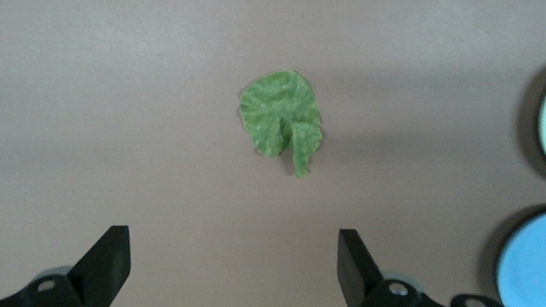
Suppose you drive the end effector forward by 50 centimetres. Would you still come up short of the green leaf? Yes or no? no
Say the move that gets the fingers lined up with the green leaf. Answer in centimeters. The move is 3.9 centimetres to the right and 3.8 centimetres up.
